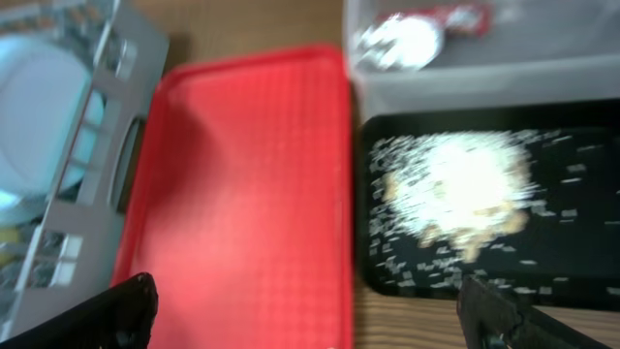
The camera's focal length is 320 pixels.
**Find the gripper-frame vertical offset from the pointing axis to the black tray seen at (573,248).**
112 millimeters down.

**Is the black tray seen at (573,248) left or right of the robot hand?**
Right.

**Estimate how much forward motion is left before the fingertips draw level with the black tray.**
164 millimeters.

